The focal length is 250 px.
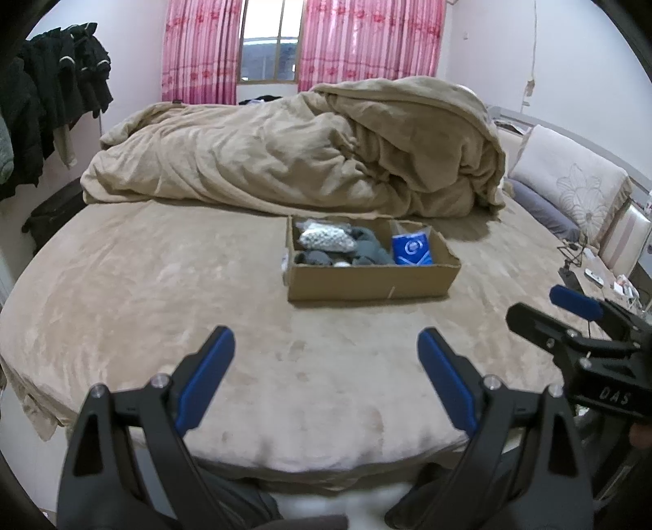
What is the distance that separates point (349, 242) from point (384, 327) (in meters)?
0.12

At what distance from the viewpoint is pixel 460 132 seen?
0.38m

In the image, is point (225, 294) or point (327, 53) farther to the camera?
point (327, 53)

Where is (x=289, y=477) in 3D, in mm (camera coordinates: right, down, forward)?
(-36, 220, 187)

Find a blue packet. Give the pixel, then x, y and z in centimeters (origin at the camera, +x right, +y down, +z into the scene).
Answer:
[412, 249], at (13.2, -2.2, 36.1)

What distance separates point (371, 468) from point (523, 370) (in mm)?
268

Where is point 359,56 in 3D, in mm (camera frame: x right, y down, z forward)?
(376, -2200, 1962)

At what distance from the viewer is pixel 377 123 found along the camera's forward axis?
1.456 ft

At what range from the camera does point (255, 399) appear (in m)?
0.23

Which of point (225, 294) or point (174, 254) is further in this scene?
point (174, 254)

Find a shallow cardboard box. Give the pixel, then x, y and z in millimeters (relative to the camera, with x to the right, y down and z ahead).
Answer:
(369, 280), at (58, 22, 321)

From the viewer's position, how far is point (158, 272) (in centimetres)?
33.7

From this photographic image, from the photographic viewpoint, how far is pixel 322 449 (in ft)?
0.66

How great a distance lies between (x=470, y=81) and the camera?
1.70 metres

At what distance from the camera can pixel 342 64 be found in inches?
79.09

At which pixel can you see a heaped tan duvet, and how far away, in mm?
(306, 158), 459 mm

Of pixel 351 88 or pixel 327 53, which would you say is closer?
pixel 351 88

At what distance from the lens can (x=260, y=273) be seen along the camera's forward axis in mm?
367

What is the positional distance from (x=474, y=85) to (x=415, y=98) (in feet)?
7.75

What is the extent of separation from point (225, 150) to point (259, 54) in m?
2.63
